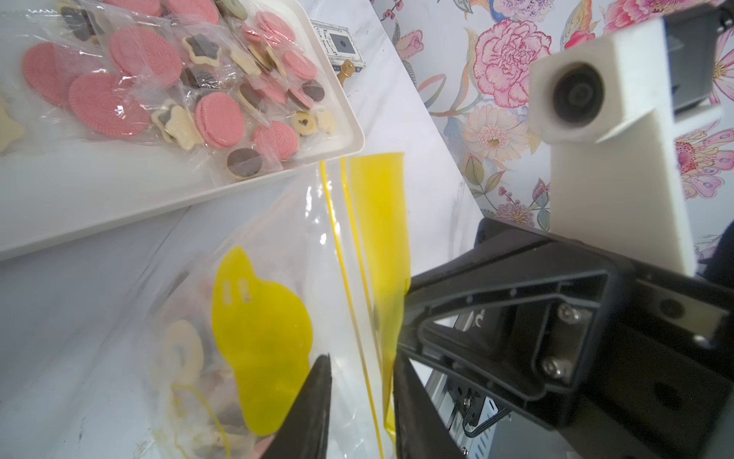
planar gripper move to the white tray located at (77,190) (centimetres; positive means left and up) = (+19.4, +2.8)
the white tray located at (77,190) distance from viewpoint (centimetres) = 17.4
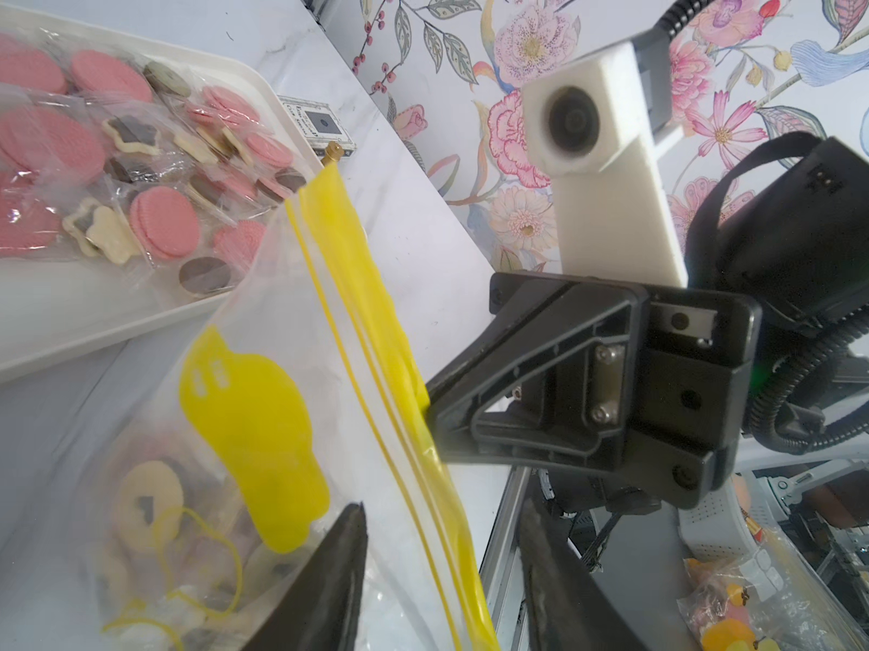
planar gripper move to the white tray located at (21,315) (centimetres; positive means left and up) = (+21.9, +0.4)
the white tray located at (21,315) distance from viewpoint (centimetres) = 18.8
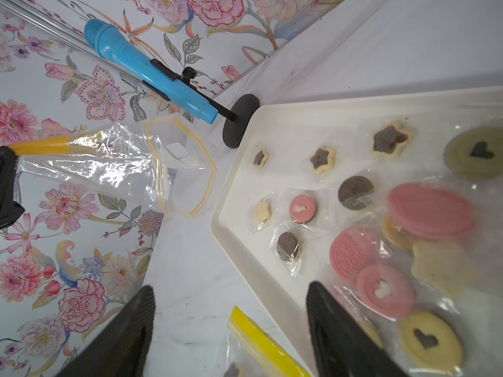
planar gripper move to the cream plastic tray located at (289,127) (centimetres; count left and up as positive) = (-8.8, +1.6)
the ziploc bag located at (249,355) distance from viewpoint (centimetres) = 25.0
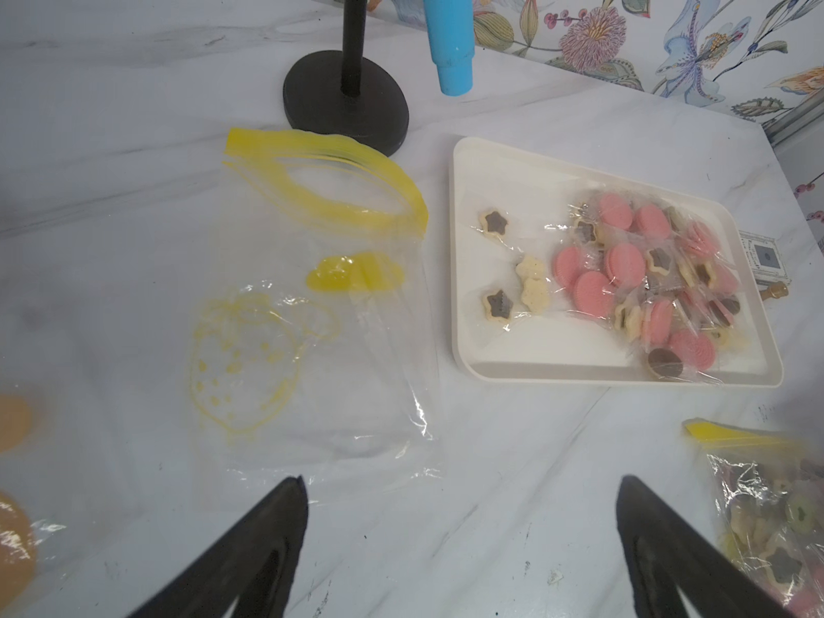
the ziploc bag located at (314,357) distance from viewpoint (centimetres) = 24.8
